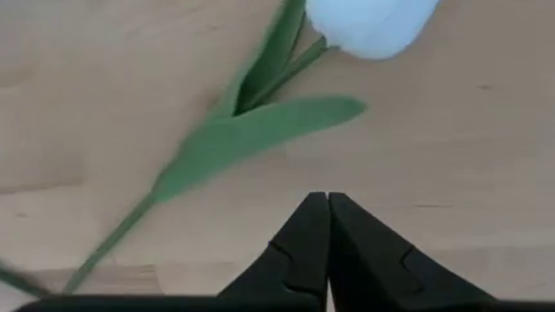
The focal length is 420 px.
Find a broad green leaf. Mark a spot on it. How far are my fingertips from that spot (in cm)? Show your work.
Where the fingertips would meet: at (331, 207), depth ≈ 10.9 cm
Broad green leaf: at (269, 59), depth ≈ 14.9 cm
Ahead = object depth − fingertip depth = 14.9 − 10.9 = 4.0 cm
Right of the fingertips ≈ -1.8 cm
Down from the fingertips ≈ -4.5 cm
Distance = √(ahead² + right² + down²) = √(4.0² + (-1.8)² + (-4.5)²) = 6.3 cm
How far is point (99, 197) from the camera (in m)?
0.191
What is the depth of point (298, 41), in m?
0.147
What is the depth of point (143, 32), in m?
0.158
